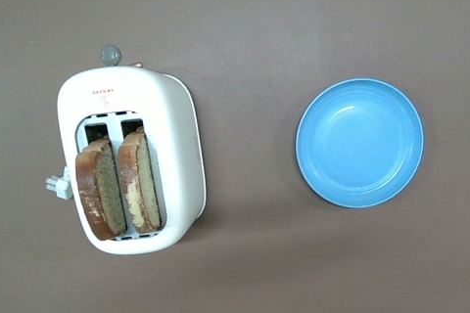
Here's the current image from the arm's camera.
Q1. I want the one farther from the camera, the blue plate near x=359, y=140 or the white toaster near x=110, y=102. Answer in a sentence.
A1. The blue plate is deeper.

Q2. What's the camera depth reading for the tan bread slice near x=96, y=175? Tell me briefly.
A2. Around 386 mm.

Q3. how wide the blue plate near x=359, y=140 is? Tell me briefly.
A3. Roughly 197 mm.

